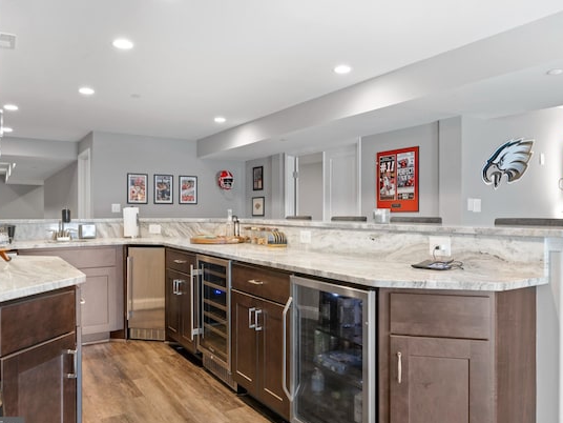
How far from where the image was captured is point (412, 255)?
2.51 metres

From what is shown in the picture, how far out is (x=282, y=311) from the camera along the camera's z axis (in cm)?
240

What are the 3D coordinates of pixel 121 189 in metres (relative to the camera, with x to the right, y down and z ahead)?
(-2.25, -0.30, 6.29)

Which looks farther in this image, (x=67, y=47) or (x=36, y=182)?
(x=36, y=182)

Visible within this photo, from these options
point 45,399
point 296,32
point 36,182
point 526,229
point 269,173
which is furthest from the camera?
point 36,182

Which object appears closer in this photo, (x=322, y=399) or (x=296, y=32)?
(x=322, y=399)

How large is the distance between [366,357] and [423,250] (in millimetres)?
836

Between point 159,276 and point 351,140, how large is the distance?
267cm

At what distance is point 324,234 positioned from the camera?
125 inches

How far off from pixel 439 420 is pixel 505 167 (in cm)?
338

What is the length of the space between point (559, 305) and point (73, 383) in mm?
2080

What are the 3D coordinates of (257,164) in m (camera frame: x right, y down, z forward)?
(-0.38, -0.74, 7.12)

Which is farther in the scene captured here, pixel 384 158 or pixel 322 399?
pixel 384 158

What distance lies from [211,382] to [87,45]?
8.13 ft

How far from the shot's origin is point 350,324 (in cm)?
204

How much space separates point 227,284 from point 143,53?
176 centimetres

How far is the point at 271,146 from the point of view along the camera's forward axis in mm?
5895

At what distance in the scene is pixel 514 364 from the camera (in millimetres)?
1846

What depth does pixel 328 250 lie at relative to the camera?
311 centimetres

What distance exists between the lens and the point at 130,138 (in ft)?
21.0

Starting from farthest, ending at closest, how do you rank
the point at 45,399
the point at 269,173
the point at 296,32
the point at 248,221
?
1. the point at 269,173
2. the point at 248,221
3. the point at 296,32
4. the point at 45,399

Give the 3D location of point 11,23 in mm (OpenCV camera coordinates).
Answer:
(-1632, -1131, 2726)

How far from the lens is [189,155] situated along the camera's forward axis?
6.91 meters
